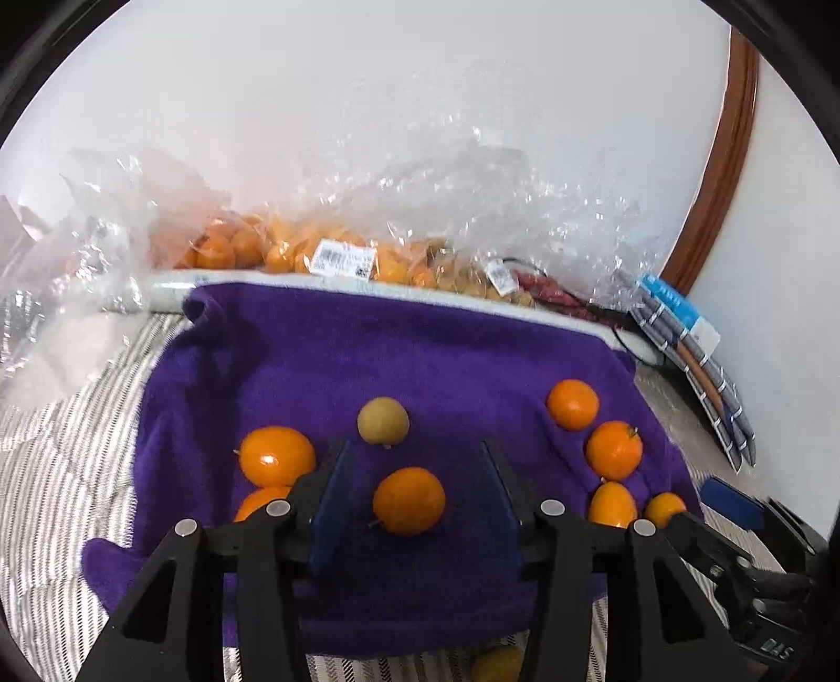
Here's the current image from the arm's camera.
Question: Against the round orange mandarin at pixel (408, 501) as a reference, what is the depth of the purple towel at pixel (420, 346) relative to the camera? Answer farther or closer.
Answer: farther

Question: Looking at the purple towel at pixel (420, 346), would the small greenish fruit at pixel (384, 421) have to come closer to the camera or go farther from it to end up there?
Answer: farther

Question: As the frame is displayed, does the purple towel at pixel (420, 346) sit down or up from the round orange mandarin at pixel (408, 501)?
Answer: up

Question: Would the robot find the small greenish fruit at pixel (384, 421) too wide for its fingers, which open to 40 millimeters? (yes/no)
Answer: no

